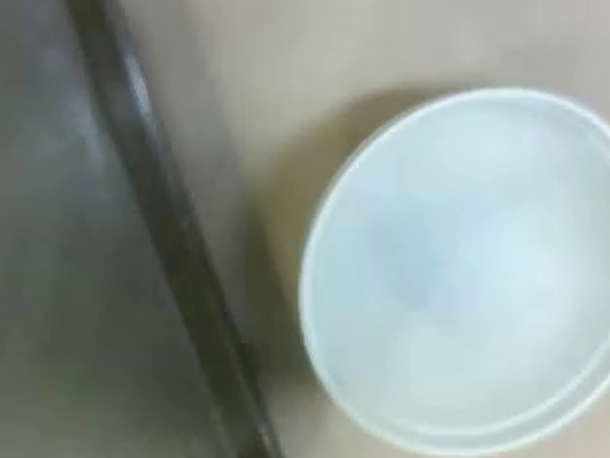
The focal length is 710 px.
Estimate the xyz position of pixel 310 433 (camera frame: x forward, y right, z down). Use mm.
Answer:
(263, 3, 78)

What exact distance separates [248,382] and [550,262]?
126 mm

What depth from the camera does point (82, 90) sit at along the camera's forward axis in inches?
8.25

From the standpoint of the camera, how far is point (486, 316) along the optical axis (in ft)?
0.878

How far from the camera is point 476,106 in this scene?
0.790 ft

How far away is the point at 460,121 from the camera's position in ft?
0.799

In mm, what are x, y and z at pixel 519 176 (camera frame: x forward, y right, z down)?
(255, 80, -19)

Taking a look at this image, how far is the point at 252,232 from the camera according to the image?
23.7cm

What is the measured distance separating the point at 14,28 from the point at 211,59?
0.063m

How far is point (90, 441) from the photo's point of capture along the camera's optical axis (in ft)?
0.788

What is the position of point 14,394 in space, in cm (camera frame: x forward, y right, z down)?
(22.9, -10.1, 5.8)

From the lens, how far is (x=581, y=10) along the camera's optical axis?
248mm

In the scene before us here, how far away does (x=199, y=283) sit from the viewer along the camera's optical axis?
0.755 feet

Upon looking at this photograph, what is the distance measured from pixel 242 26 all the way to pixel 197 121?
34 mm

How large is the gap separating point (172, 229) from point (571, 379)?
170 mm

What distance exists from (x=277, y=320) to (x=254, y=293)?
1.4cm

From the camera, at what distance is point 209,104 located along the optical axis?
0.733 ft

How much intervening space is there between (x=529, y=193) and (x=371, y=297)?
72 millimetres
